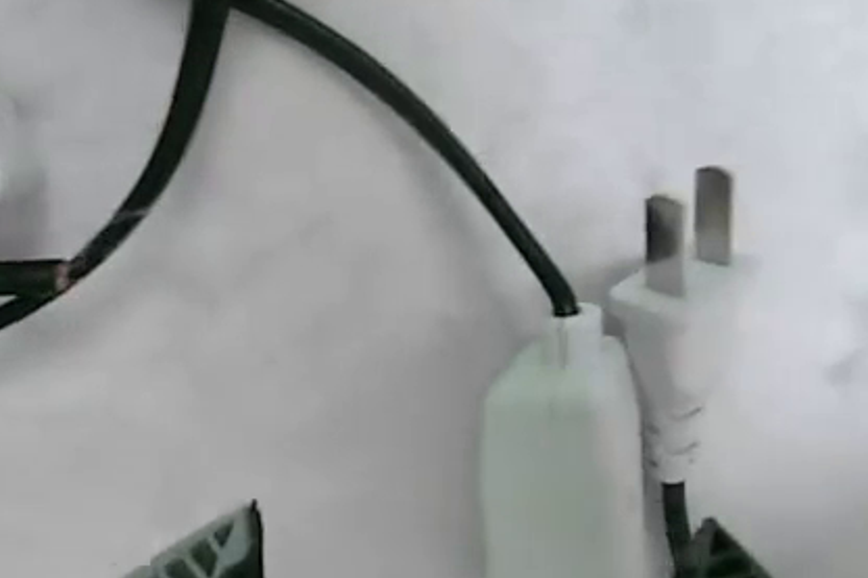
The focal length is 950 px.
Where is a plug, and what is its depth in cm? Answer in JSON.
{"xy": [677, 303], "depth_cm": 14.1}
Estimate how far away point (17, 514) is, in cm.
16.4
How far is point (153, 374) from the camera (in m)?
0.152
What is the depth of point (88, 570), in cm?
16.9
